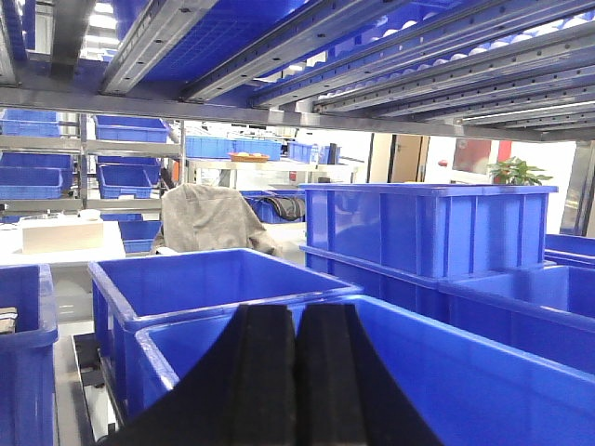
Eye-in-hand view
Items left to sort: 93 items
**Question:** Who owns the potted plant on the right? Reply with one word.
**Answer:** Unknown

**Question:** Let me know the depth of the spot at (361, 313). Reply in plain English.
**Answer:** In this image, the depth of the spot at (361, 313) is roughly 662 mm.

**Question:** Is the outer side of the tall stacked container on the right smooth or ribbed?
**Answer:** It is ribbed, with raised vertical ridges along its side.

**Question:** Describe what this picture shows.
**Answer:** It shows an indoor storage or work area with many blue plastic bins, metal racks overhead, a grey cloth draped in the background, and a dark gripper at the bottom.

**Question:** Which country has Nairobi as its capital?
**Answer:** Kenya

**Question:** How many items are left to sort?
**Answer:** There are 93 items left to sort.

